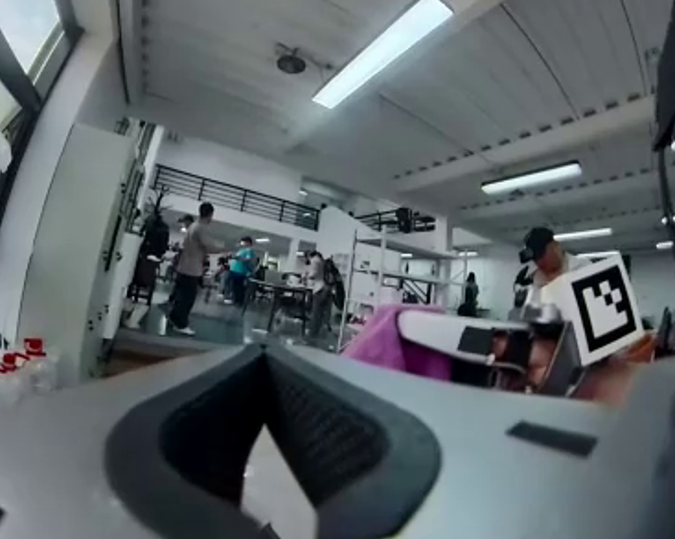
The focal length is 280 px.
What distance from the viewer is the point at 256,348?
10.8 centimetres

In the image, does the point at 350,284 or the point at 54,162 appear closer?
the point at 54,162

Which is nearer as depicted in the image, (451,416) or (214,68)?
(451,416)

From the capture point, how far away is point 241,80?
80.25 inches

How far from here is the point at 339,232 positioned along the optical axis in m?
4.491

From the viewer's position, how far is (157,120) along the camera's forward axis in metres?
2.259

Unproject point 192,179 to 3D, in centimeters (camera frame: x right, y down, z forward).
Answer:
(-211.8, -129.9, 354.6)

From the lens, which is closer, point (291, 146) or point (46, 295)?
point (46, 295)

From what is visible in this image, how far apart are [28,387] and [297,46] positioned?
2750 mm

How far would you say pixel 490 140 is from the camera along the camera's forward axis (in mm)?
2817

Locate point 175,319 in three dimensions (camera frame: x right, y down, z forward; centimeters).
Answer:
(-189.1, 67.0, 299.4)

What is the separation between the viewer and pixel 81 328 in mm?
1186

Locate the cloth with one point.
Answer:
[388, 337]

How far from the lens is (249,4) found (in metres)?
1.236

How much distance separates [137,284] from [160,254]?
1.502 ft

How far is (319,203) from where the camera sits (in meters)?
4.390

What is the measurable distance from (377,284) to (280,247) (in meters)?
1.689

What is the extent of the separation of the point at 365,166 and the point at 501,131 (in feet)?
5.980
